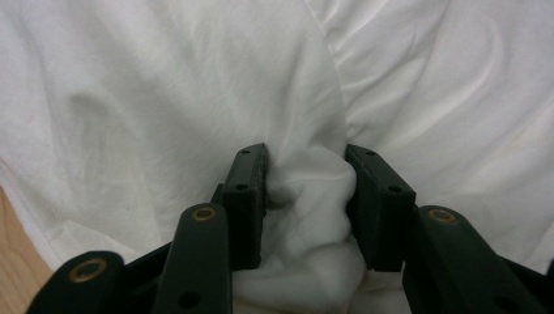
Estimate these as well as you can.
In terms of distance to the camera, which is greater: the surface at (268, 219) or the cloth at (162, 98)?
the cloth at (162, 98)
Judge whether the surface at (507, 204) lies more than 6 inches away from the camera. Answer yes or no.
no
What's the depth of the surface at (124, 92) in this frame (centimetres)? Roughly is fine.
14 centimetres
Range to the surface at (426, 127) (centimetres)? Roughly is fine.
12 centimetres
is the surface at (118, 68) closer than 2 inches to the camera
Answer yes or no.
no
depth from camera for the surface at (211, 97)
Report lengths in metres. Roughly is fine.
0.13 metres
